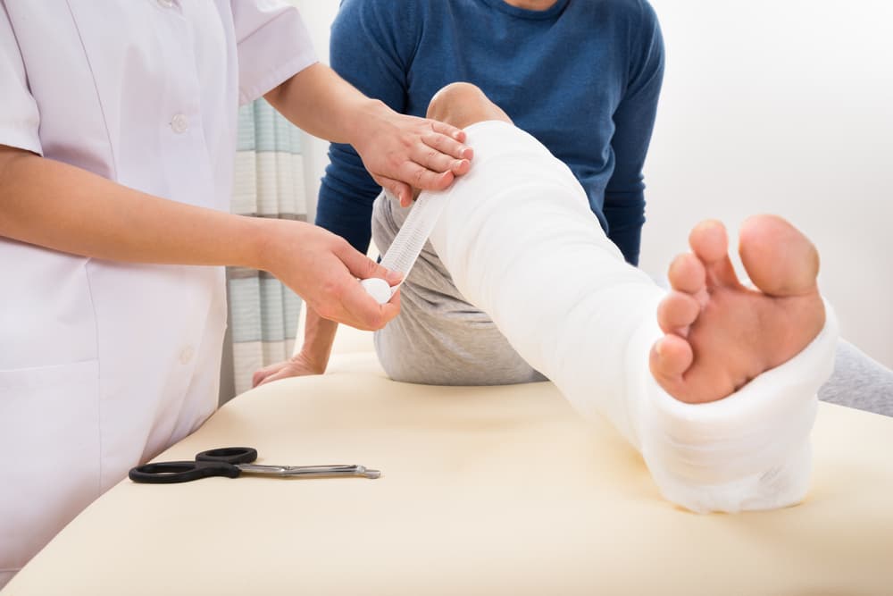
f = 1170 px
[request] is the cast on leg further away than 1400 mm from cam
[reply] No.
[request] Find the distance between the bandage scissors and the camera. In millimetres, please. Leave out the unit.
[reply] 835
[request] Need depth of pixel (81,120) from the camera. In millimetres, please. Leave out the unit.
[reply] 868
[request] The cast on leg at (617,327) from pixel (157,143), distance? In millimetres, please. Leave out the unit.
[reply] 410
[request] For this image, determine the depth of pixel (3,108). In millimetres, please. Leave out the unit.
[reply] 808
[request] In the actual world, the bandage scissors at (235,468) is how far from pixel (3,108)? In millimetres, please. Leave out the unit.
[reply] 298
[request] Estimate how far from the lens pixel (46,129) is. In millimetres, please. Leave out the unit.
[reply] 866
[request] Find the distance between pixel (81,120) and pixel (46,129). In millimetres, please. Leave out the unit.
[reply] 26
